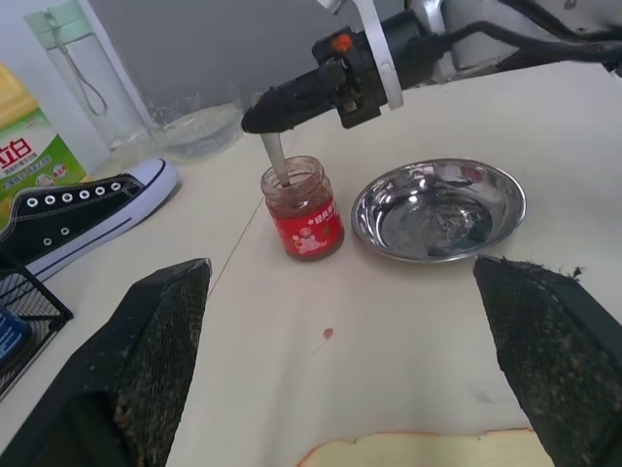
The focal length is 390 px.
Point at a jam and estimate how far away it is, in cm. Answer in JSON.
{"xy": [304, 209], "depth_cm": 31.2}
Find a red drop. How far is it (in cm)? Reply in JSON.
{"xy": [328, 334], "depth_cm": 28.4}
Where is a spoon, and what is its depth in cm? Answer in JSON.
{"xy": [276, 156], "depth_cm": 29.8}
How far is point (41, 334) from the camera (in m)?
0.373
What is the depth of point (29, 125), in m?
0.501
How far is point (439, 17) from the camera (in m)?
0.224
